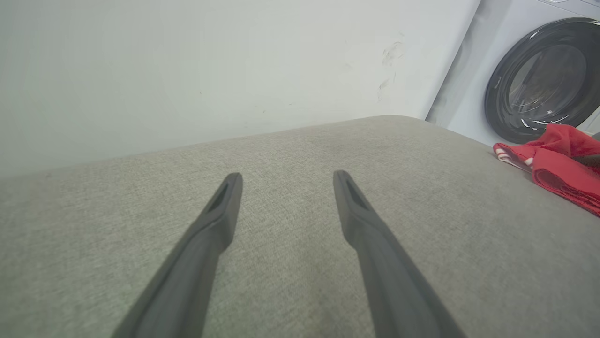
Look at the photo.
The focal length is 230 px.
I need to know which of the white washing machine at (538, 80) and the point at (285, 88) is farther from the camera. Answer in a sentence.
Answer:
The farther one is the white washing machine at (538, 80).
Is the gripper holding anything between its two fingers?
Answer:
No, nothing.
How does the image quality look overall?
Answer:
The picture is soft and slightly hazy, with pale, washed-out tones.
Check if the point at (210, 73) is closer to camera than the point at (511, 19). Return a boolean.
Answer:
true
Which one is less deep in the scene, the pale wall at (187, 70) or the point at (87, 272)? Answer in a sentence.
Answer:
The point at (87, 272) is closer to the camera.
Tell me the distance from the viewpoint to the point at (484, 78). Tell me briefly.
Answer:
Approximately 0.831 metres.
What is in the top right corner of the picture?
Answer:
It is a white front-loading washing machine with a dark round door.
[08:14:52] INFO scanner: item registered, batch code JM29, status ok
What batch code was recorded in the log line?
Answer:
JM29
